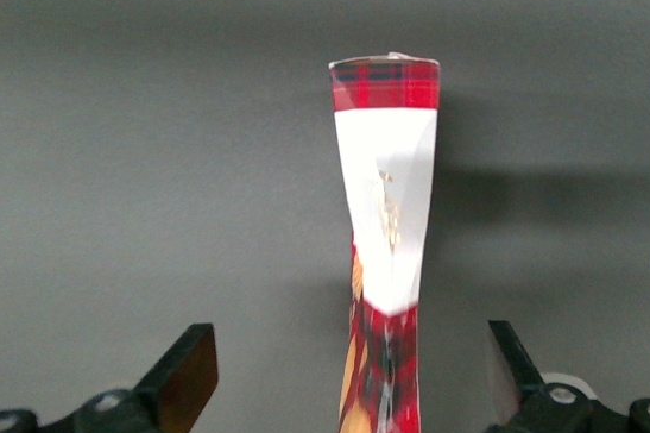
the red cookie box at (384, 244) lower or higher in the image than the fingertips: higher
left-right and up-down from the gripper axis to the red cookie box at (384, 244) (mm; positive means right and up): 13, 27
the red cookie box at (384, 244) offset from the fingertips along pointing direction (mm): 10
